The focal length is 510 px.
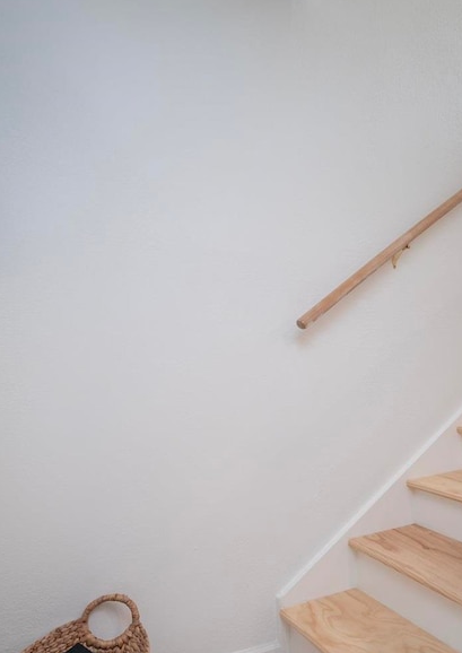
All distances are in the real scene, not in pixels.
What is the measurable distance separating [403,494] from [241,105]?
1432 mm

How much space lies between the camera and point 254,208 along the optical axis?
1.62m

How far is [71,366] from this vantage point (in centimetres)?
139

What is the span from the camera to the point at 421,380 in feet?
6.10

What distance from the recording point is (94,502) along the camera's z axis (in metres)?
1.40

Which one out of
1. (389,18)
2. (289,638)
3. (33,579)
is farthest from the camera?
(389,18)

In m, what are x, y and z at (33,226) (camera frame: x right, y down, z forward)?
(-0.50, -0.25, 1.38)

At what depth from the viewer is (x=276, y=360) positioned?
163cm

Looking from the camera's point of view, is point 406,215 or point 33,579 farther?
point 406,215

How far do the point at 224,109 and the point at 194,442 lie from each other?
1.01 meters

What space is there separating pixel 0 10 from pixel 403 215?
1354 millimetres

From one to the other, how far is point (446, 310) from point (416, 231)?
366mm

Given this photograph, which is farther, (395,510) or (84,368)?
(395,510)

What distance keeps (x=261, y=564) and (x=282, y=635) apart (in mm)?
252

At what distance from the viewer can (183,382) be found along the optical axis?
1510 millimetres

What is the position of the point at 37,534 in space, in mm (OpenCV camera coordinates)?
(-494, 539, 1340)

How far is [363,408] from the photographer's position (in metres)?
1.75

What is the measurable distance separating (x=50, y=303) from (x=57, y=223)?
211 mm

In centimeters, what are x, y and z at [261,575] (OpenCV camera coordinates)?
(10, 79, 158)

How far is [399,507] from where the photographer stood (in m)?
1.78

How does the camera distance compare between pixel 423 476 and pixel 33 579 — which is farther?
pixel 423 476

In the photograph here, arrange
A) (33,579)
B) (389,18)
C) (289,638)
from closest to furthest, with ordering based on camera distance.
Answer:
(33,579)
(289,638)
(389,18)

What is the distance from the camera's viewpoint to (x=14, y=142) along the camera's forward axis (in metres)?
1.37
